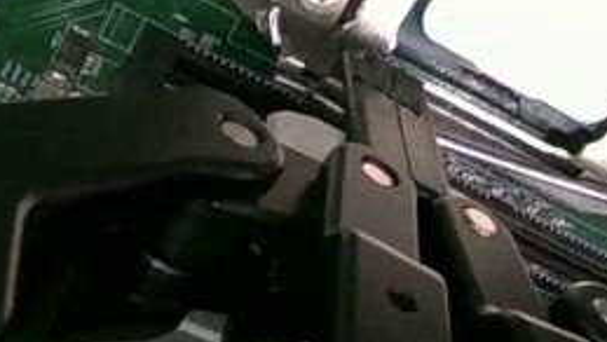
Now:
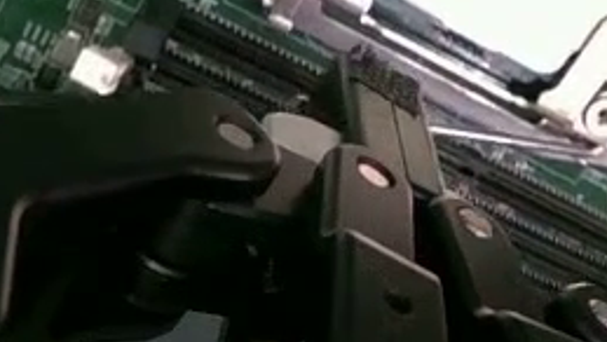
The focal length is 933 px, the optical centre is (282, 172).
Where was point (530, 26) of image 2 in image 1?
[575, 69]
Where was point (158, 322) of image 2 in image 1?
on the gripper
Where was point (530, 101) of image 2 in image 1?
[571, 153]
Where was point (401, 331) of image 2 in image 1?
on the gripper
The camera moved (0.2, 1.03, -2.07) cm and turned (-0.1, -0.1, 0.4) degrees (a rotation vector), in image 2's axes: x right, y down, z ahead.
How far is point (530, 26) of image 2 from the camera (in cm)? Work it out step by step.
In image 1: (575, 69)
Lens distortion: small
Corrected for the turn = (575, 69) rotated by (0.1, 0.1, -0.4) degrees = (576, 65)
Parallax in x = 576 - 530 = 46 px
Pixels from centre = 576 - 282 = 294 px
Depth = (focal length * move right - pixels from centre * move ahead) / parallax = (933 * 0.2 - 294 * (-2.07)) / 46 = (186.6 - (-608.58)) / 46 = 795.18 / 46 = 17.3 cm
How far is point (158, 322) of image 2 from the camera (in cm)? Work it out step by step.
In image 1: it moves with the camera, so can't triangulate
Depth ≈ 11.5 cm
